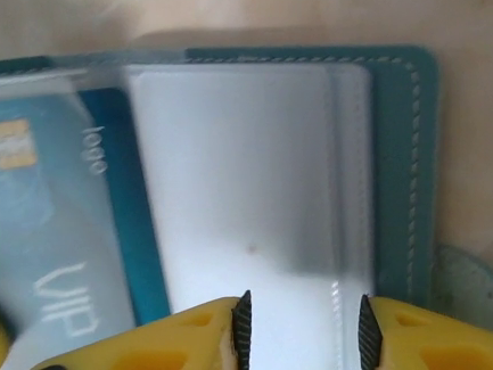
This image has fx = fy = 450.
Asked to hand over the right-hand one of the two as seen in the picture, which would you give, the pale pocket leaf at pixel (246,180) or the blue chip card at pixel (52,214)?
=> the pale pocket leaf
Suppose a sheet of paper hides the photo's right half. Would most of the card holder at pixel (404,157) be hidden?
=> yes
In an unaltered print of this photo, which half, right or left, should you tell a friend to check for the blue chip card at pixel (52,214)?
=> left
